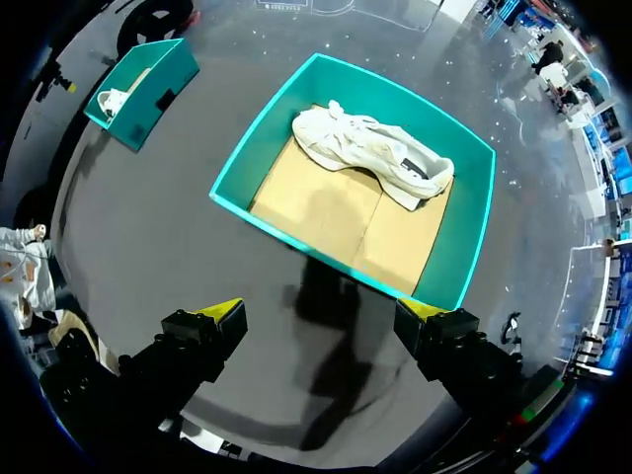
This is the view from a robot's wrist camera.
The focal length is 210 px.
In camera coordinates, the spot at (297, 62) has a depth of 425 mm.
The photo places the spot at (426, 169) at a depth of 337 mm.
Going straight from the spot at (426, 169) to the spot at (463, 284) covers 212 mm.
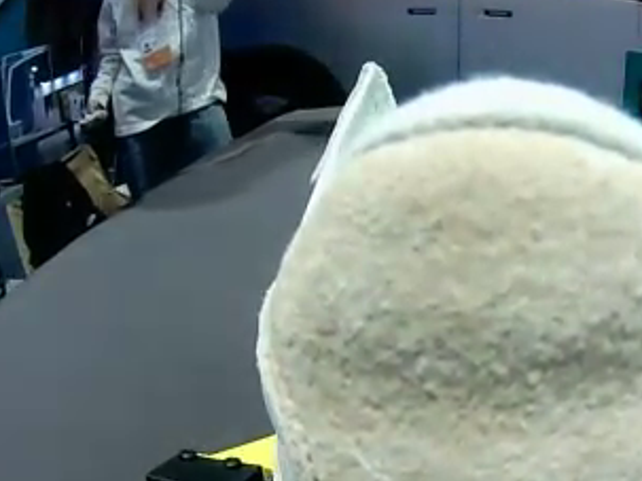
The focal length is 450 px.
In camera coordinates, the spot at (520, 196) has a depth of 41 mm.
The photo places the spot at (234, 429) at a depth of 168 mm.
Going straight from the spot at (195, 331) to the spot at (107, 426) covers 76 mm.
